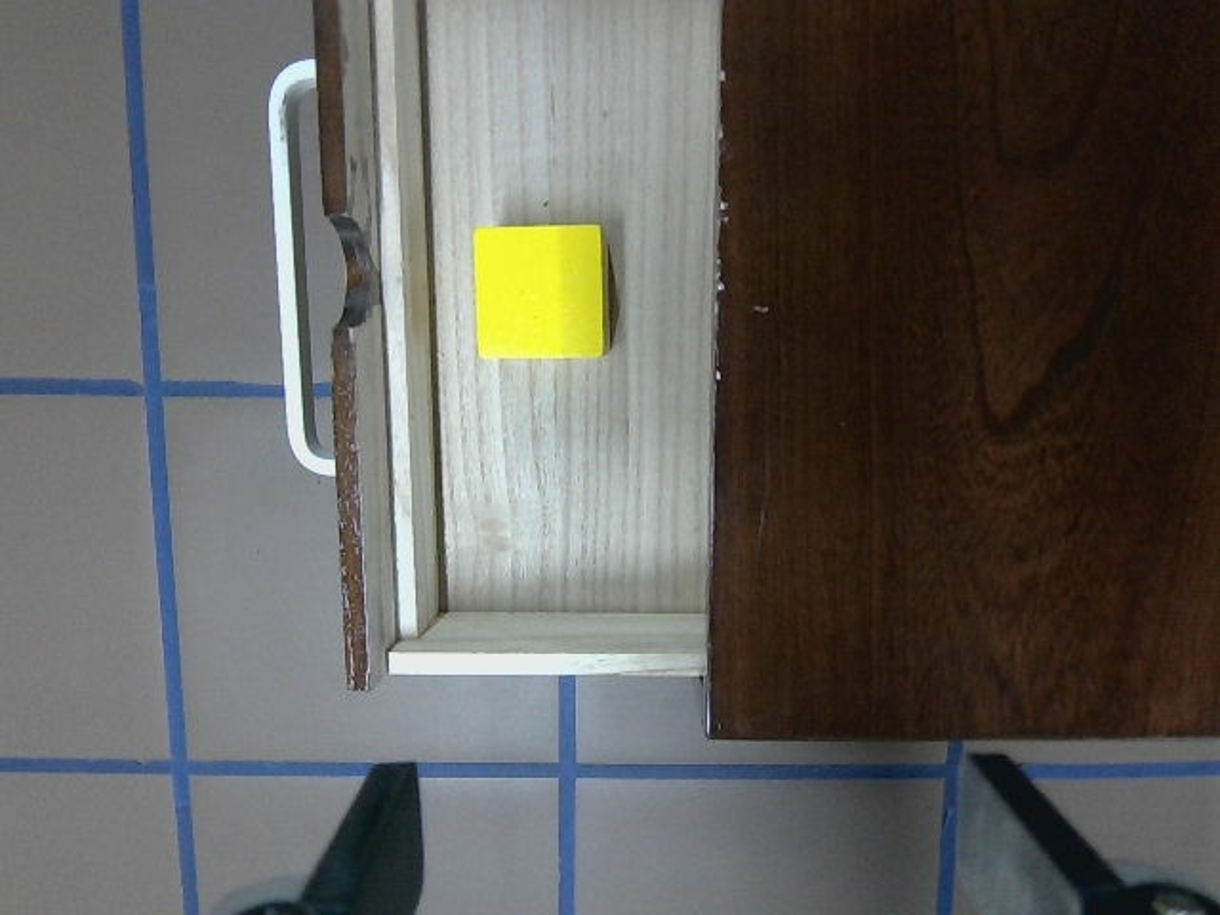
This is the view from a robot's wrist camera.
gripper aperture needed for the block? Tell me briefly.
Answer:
Probably around 5.0 cm.
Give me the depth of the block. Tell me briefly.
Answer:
Roughly 33.6 cm from the viewpoint.
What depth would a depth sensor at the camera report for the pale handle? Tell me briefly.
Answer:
34.7 cm from the camera.
